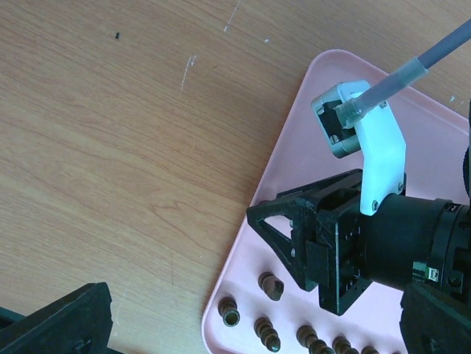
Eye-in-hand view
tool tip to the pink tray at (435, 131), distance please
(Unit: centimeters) 32 cm
